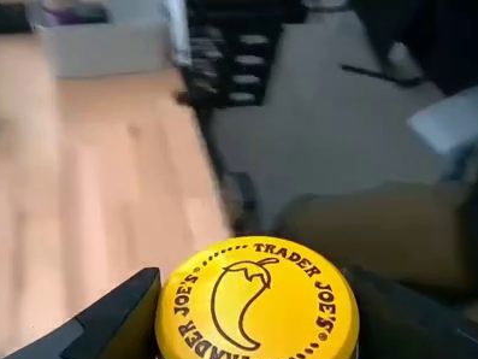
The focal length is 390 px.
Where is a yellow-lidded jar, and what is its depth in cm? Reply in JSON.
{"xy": [254, 331], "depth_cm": 8.3}
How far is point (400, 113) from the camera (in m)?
2.144
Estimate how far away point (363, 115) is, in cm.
209.8
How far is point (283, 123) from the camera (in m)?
1.981
